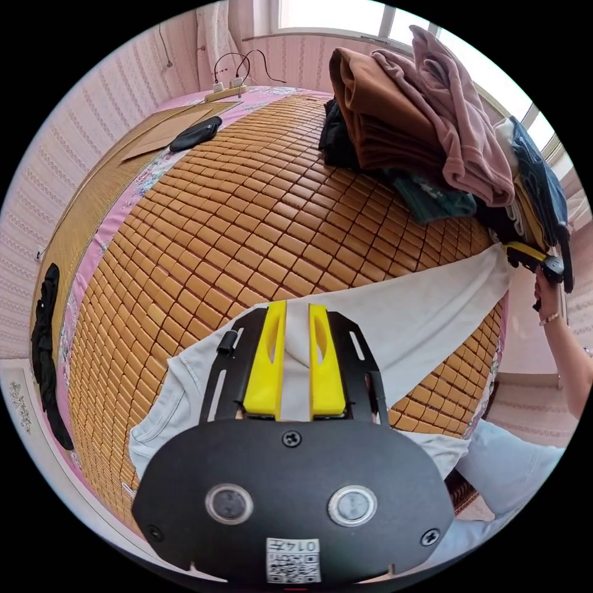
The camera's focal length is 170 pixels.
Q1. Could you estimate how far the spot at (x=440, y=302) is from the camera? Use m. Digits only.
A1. 0.241

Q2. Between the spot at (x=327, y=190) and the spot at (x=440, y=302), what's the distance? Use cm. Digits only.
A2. 28.1

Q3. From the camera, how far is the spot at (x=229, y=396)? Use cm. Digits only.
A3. 6.2

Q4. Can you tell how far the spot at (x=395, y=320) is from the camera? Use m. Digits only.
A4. 0.235

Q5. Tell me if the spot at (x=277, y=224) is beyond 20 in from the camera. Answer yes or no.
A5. No.

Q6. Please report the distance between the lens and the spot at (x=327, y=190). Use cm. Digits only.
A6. 27.6

